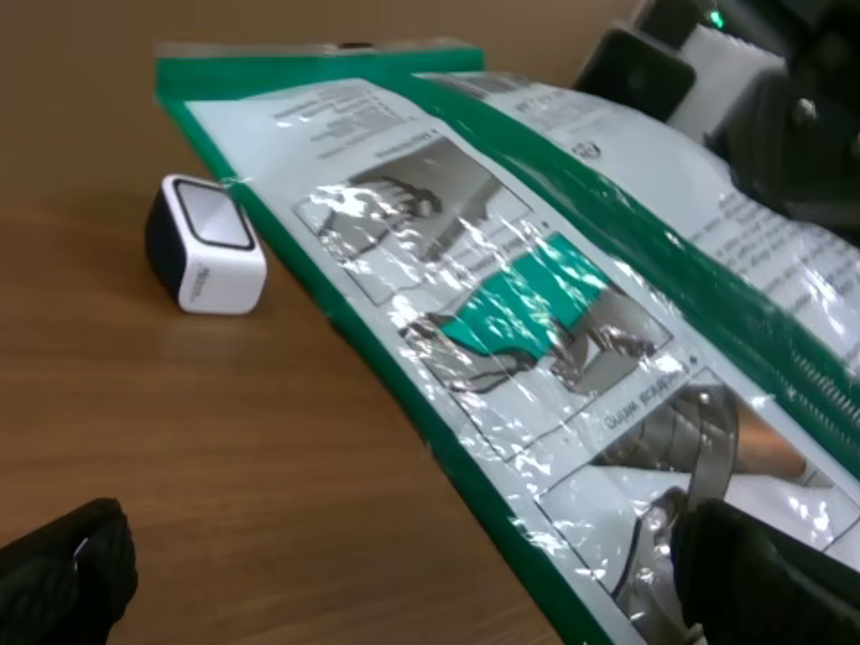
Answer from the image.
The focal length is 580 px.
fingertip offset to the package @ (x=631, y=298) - 0.05 m right; 0.02 m up; 0.05 m forward
